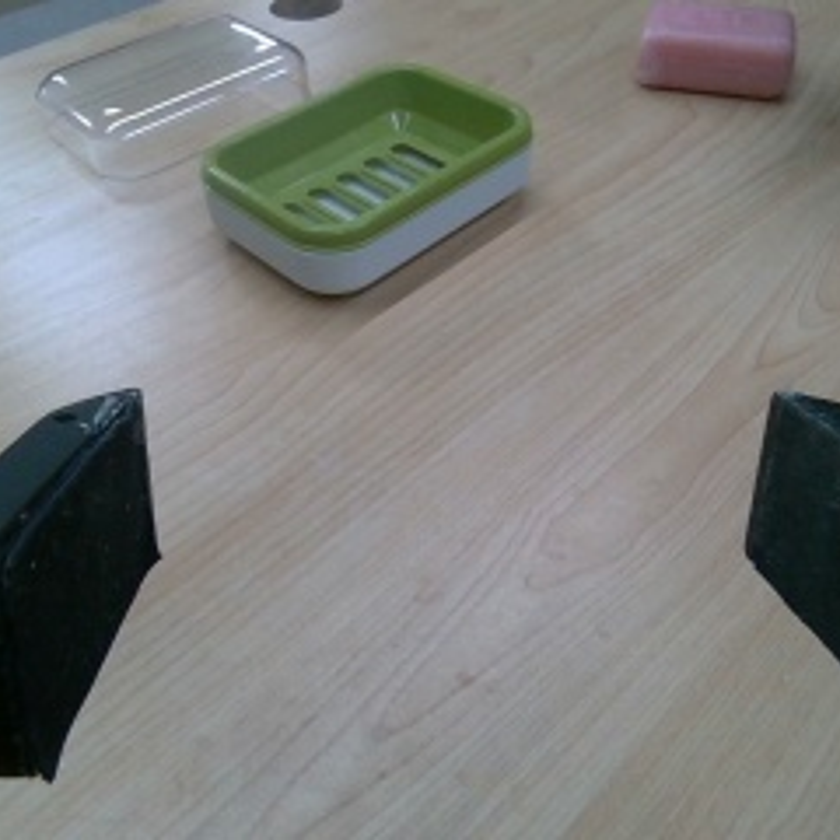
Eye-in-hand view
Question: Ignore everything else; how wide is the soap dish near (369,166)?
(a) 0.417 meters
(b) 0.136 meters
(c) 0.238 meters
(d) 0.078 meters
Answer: (b) 0.136 meters

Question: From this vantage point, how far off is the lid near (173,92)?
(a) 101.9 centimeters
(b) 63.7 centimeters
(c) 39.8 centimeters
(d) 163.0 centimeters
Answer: (c) 39.8 centimeters

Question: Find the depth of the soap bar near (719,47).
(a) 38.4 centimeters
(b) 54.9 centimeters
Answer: (a) 38.4 centimeters

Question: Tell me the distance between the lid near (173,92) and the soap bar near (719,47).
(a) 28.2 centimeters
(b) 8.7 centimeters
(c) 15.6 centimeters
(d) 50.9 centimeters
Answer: (a) 28.2 centimeters

